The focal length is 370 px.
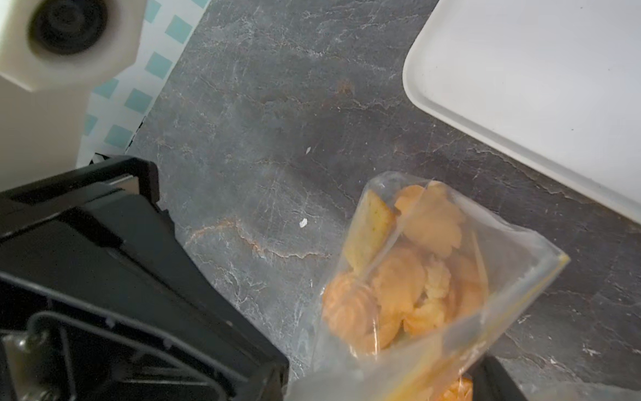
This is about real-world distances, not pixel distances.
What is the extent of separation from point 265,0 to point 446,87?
27.1cm

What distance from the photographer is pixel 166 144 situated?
483 mm

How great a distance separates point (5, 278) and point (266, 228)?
8.96 inches

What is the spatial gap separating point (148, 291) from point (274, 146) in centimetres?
25.1

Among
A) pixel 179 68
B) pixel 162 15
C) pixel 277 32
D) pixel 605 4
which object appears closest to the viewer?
pixel 605 4

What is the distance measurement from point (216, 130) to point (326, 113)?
154 millimetres

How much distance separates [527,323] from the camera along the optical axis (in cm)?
18.5

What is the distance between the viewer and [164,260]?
116mm

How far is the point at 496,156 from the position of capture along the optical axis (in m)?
0.215

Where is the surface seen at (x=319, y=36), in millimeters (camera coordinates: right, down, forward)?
(1, -147, 349)

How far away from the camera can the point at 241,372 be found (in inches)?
4.20

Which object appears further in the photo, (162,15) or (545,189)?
(162,15)

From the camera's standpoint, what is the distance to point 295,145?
1.092ft

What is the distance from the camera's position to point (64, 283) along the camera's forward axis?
10.7cm

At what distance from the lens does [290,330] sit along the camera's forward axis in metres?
0.287

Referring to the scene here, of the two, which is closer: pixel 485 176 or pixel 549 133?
pixel 549 133

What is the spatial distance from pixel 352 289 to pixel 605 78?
0.187 m

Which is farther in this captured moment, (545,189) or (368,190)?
(368,190)

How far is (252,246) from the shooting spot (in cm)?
33.6

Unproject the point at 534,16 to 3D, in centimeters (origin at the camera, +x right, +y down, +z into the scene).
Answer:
(13.8, -11.1, 21.5)

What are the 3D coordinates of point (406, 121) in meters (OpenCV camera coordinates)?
(0.065, -0.055, 0.263)

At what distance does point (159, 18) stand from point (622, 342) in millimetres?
631

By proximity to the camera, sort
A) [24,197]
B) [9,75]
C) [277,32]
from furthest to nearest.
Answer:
[277,32] > [24,197] > [9,75]
